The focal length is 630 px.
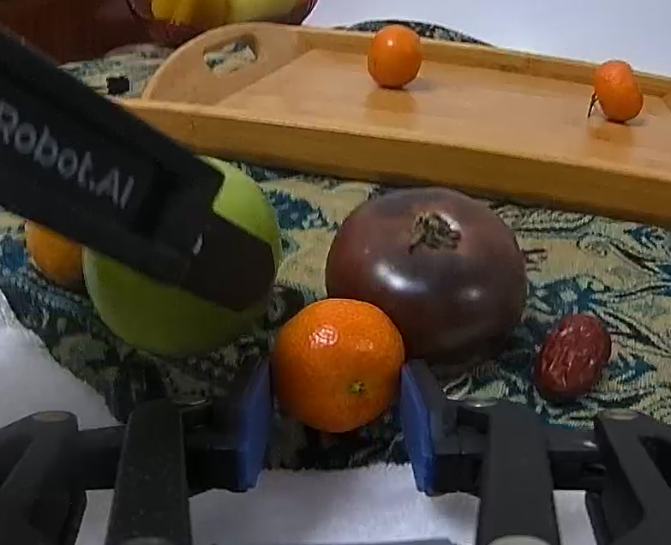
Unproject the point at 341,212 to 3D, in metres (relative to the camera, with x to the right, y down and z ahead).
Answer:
(0.003, -0.027, 0.289)

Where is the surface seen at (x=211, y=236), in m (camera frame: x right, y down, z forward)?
(-0.025, -0.007, 0.128)

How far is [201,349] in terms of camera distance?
0.590 feet

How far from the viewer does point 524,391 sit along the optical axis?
0.656ft

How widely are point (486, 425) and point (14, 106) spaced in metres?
0.087

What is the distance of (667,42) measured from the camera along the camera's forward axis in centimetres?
69.5

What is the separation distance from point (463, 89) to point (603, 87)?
102 mm

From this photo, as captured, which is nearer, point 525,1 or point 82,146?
point 82,146

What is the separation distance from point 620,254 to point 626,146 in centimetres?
12.3

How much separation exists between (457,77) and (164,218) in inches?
16.22

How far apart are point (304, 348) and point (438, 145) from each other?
17.7 cm

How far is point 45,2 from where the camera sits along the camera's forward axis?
1.946ft

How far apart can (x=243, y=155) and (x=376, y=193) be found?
7.3 cm

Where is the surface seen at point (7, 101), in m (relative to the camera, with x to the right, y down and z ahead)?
(-0.046, -0.023, 0.079)

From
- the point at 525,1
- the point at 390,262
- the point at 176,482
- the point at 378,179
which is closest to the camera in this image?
the point at 176,482

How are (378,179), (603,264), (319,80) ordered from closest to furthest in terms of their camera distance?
(603,264), (378,179), (319,80)

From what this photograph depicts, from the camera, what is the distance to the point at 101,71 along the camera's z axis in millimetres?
534

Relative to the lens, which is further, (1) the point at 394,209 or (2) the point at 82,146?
(1) the point at 394,209

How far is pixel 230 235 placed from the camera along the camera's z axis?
5.24 inches

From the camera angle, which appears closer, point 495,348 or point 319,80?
point 495,348

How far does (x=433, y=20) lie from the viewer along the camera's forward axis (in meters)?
0.798

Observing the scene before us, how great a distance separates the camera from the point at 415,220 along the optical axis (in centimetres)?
20.2

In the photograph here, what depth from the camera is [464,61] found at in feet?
1.652
